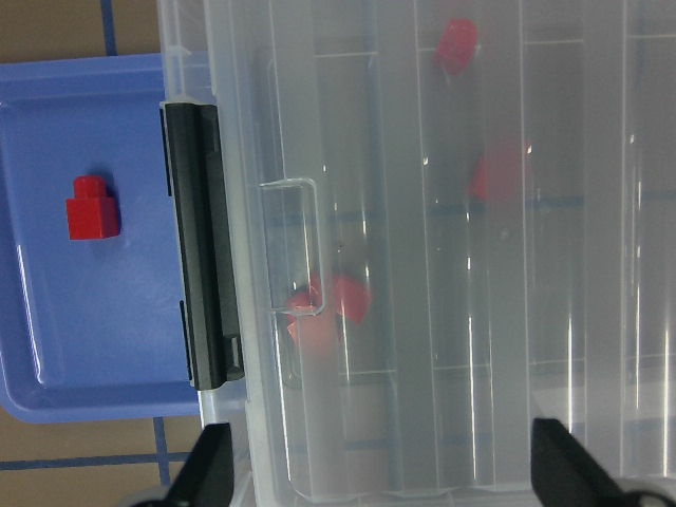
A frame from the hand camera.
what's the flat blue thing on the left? it's a blue plastic tray.
What's the actual width across the black clasp at (202,243) (cm)? 2.9
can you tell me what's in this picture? a clear plastic bin with a black latch has several red blocks inside it, next to a blue tray holding one more red block, with dark gripper fingers at the bottom edge.
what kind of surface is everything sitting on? it's a tan surface marked with dark blue grid lines.
